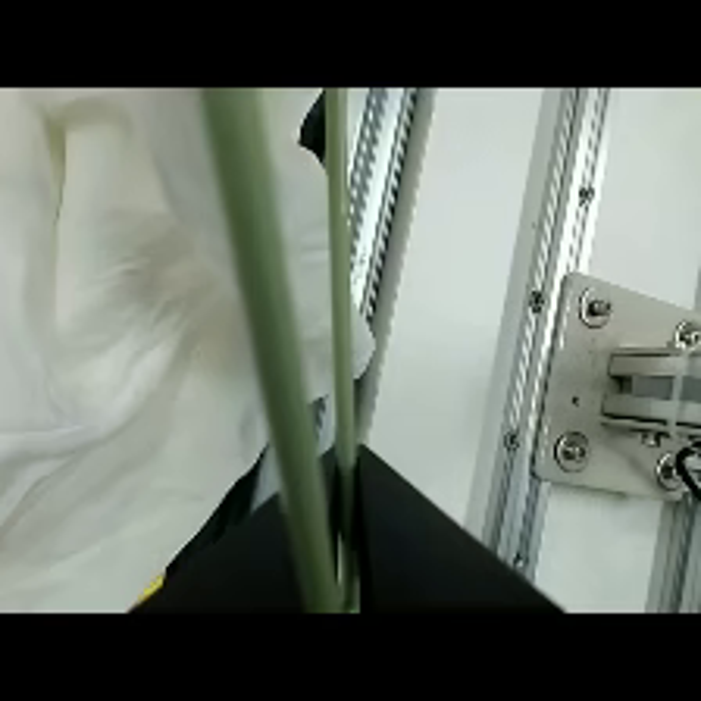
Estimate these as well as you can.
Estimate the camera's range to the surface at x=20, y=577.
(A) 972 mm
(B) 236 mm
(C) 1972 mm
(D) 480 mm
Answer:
B
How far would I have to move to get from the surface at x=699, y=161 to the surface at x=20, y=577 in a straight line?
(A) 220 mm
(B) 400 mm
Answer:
B
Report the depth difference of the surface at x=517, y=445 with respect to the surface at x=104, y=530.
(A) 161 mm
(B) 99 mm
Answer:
B
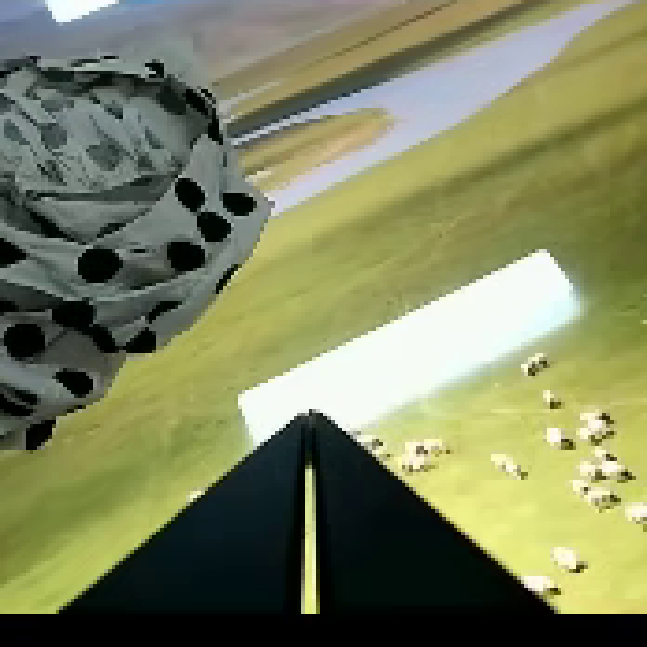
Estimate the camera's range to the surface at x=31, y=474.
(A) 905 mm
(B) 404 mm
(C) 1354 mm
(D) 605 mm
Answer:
D
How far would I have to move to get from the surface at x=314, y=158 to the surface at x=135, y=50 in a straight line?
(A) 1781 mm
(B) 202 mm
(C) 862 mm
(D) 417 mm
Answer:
B
